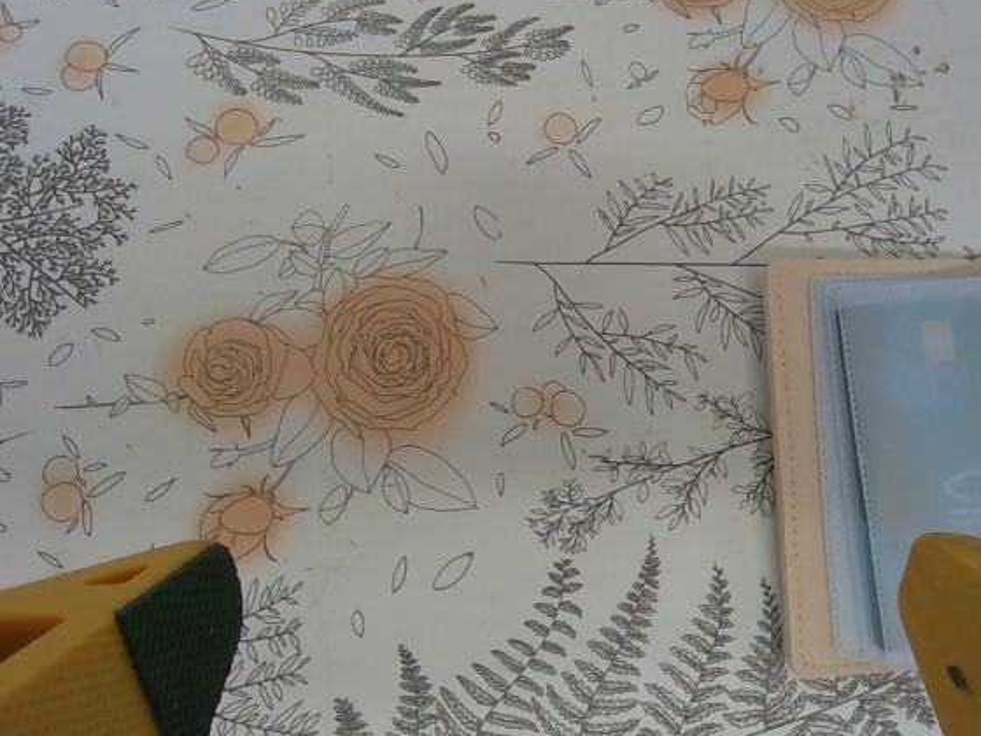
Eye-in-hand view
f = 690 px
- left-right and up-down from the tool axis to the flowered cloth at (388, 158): Left 4.9 centimetres / up 2.9 centimetres.
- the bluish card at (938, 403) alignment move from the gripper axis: Right 10.1 centimetres / down 2.9 centimetres.
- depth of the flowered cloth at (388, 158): 19.1 centimetres.
